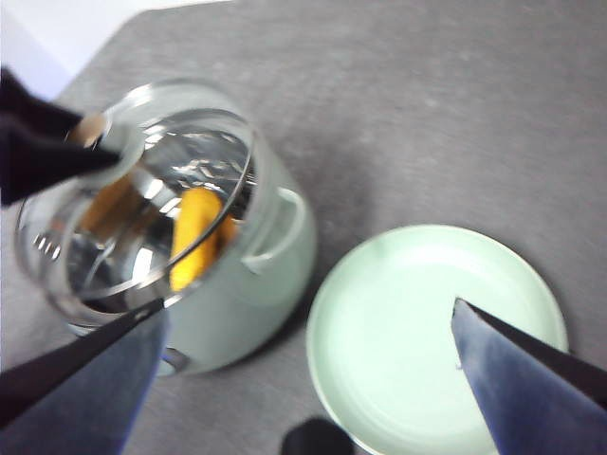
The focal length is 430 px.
Okay, the steamer near (256, 285) versus the raised lid near (58, 246): which one's closer to the camera?
[A] the steamer [B] the raised lid
A
Give an estimate of the distance between the plate near (427, 321) and the steamer near (256, 285).
[A] 0.605 meters [B] 0.381 meters [C] 0.240 meters [D] 0.152 meters
D
The spot at (140, 93) or the plate near (427, 321), farther from camera?
[A] the plate near (427, 321) [B] the spot at (140, 93)
B
